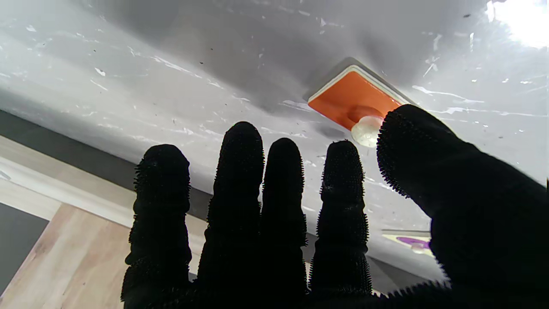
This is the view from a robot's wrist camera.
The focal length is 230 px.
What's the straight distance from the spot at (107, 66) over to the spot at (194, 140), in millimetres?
~91 millimetres
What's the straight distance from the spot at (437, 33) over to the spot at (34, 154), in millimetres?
~595 millimetres
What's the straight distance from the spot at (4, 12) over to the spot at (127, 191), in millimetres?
~383 millimetres
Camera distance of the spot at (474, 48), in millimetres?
Its depth is about 65 millimetres.
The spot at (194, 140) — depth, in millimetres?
Maybe 220 millimetres.
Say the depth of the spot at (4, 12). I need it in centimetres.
It's roughly 12.7 centimetres from the lens.
